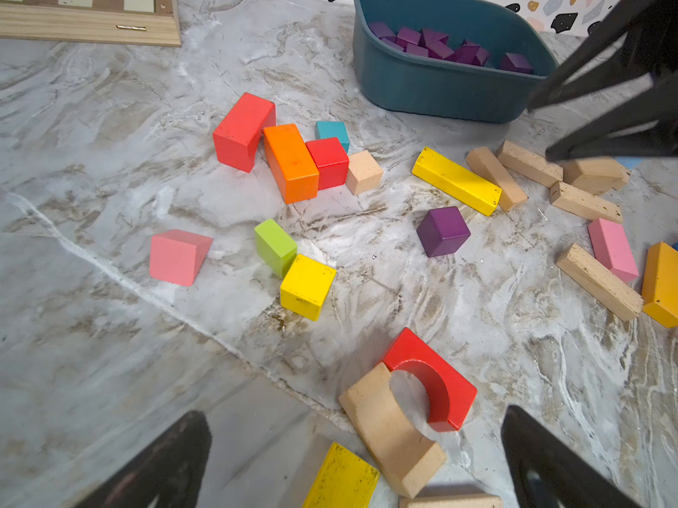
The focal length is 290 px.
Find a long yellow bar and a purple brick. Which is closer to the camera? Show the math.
Long yellow bar: pixel (443, 174), depth ~ 29.2 cm
Purple brick: pixel (443, 231), depth ~ 23.6 cm
Compare the depths: 23.6 < 29.2
Closer to the camera: purple brick
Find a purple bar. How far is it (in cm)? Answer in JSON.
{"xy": [409, 36], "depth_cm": 37.9}
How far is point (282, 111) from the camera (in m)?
0.31
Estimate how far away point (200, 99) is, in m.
0.29
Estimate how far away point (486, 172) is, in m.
0.31
